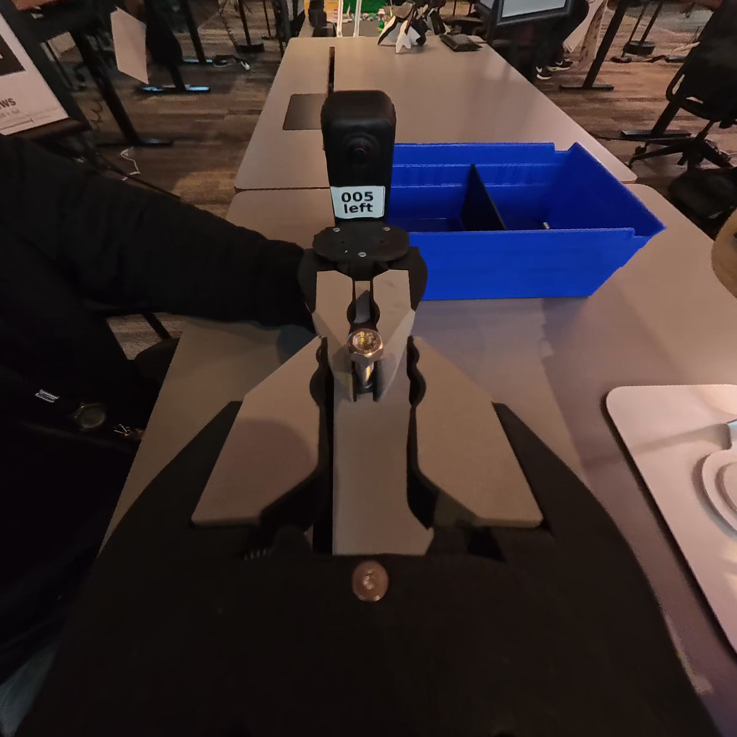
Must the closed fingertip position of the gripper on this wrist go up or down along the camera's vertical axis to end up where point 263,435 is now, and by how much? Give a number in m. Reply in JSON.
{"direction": "down", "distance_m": 0.033}

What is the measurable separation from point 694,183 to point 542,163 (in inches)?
95.86

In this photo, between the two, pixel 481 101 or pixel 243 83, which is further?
pixel 243 83

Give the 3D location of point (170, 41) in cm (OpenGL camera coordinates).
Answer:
(-195.9, 323.5, -306.1)

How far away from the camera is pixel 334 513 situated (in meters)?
0.254

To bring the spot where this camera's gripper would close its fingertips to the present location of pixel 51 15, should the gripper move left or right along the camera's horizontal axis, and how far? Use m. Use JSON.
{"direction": "left", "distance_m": 1.492}

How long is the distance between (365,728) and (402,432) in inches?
10.28

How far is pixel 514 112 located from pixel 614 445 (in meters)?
0.876

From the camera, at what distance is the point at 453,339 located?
14.23 inches

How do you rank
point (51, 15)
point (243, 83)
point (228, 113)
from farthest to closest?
point (243, 83) → point (228, 113) → point (51, 15)

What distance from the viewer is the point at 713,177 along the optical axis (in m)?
1.880

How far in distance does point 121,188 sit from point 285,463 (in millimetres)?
413

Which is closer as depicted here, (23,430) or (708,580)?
(708,580)

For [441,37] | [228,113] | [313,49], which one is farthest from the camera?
[228,113]

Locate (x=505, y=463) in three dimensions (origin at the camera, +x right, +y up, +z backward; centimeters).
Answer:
(3.3, -2.3, -7.4)

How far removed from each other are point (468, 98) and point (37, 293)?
1033mm

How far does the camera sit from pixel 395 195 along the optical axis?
18.47 inches

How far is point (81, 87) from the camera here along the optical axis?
3.217 m

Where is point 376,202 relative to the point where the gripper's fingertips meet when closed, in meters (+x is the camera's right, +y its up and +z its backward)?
(0.007, 0.112, -0.083)

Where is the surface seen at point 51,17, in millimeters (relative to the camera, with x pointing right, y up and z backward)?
(-1475, 1632, -1439)

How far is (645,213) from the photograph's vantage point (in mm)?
332

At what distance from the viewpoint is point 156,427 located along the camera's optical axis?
0.971 ft

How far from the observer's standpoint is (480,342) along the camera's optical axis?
35.8 cm

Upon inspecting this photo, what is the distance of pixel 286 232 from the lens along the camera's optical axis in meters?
0.480

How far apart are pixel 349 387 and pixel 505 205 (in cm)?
47.6

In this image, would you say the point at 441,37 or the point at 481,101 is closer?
the point at 481,101

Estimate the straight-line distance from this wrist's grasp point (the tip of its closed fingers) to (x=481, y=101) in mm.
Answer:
1006
